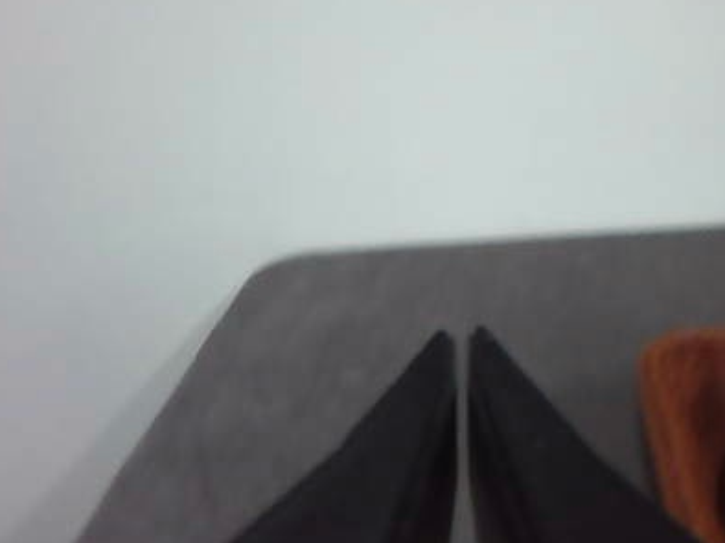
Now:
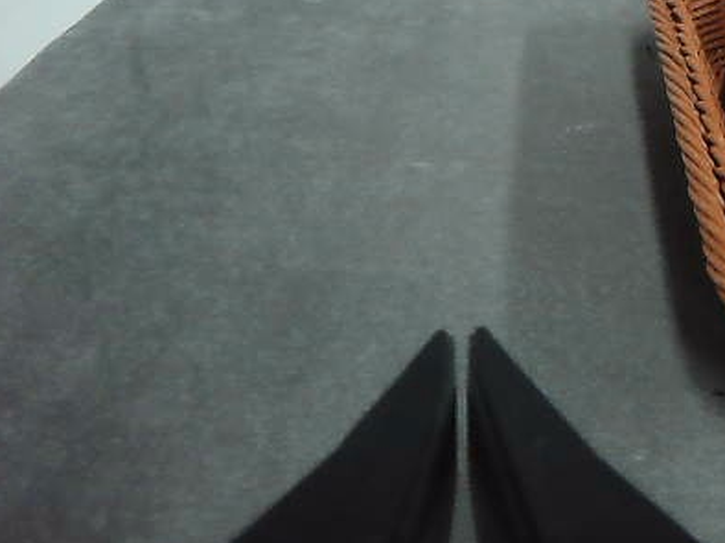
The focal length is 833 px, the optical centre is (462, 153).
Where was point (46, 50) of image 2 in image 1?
[124, 469]
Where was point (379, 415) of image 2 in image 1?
on the gripper
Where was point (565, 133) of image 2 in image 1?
hidden
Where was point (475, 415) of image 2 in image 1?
on the gripper
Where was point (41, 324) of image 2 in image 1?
out of view
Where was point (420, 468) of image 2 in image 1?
on the gripper
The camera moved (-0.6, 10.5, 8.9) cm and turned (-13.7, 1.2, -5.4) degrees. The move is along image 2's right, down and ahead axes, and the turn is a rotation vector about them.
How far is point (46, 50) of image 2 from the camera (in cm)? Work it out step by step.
Match in image 1: (124, 469)
Lens distortion: small
With the camera's turn undone = (124, 469) rotated by (13.7, -1.2, 5.4) degrees = (104, 227)
Shift in y = 227 - 50 = 177 px
Pixels from centre = 227 - 153 = 74 px
Depth = (focal length * move down - pixels from centre * move ahead) / shift = (833 * 10.5 - 74 * 8.9) / 177 = (8746.5 - 658.6) / 177 = 8087.9 / 177 = 45.7 cm
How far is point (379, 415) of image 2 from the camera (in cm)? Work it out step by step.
Match in image 1: it moves with the camera, so can't triangulate
Depth ~ 9.6 cm
